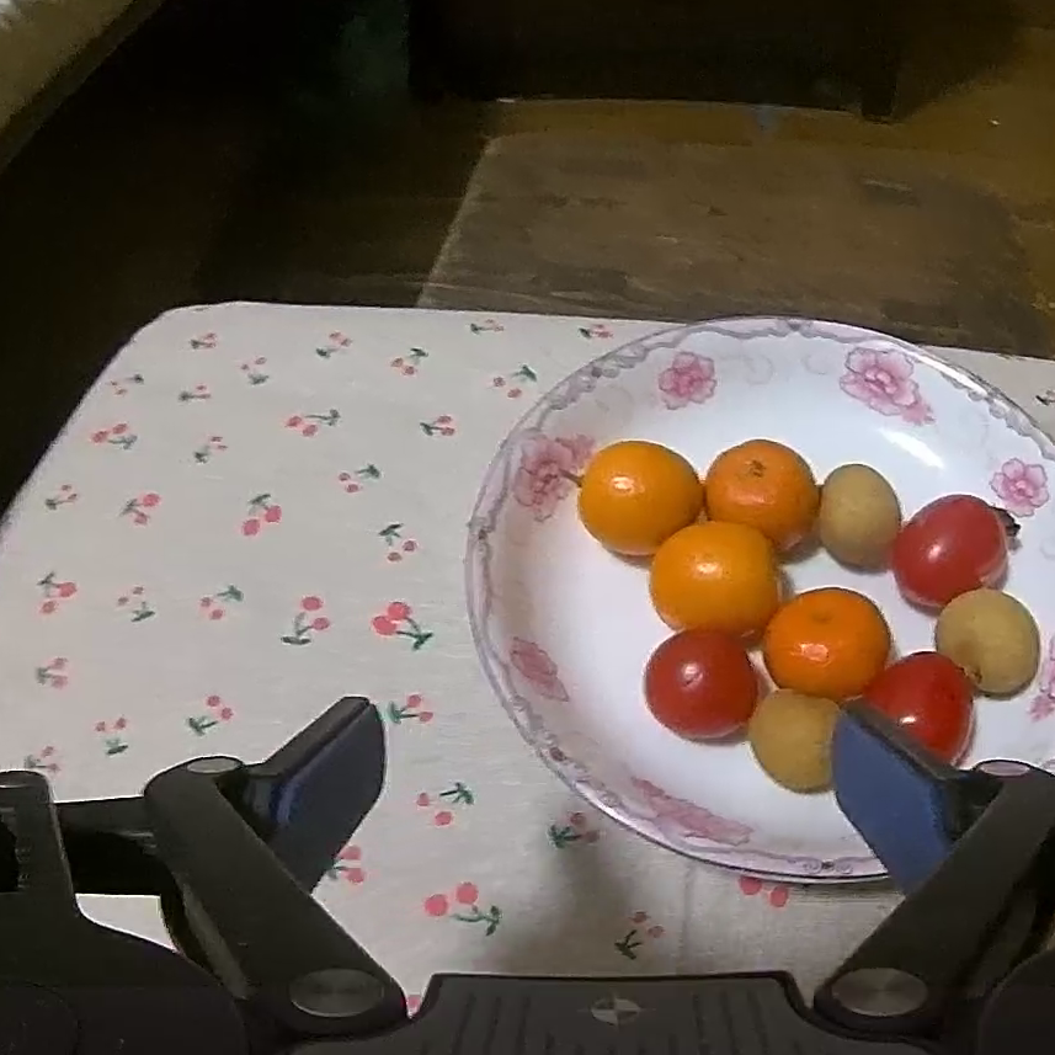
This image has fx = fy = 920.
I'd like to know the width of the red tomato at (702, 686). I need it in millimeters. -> About 29 millimeters across.
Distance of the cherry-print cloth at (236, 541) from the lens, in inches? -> Its depth is about 11.3 inches.
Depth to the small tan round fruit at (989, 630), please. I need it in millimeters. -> Roughly 231 millimeters.
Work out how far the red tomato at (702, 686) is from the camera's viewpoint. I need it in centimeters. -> I'd say 22.8 centimeters.
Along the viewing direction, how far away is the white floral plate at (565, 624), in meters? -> 0.254 meters from the camera.
